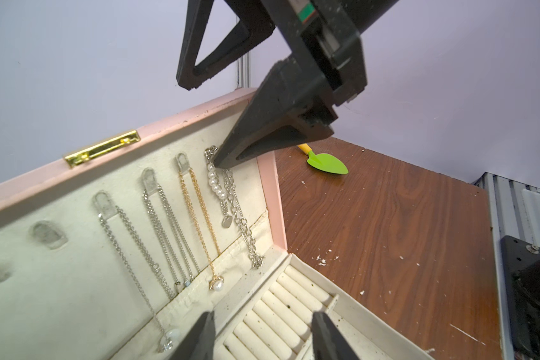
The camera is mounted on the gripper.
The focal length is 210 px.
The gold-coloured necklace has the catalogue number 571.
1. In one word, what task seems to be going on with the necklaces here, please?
Organizing
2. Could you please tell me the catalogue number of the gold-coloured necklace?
The catalogue number of the gold-coloured necklace is 571.
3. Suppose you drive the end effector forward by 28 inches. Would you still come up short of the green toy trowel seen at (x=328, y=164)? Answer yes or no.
no
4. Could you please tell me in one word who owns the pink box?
Unknown
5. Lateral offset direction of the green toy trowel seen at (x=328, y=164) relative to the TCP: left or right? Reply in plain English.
Horizontally, the green toy trowel seen at (x=328, y=164) is offset from the gripper to the right.
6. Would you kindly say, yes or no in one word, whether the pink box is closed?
No
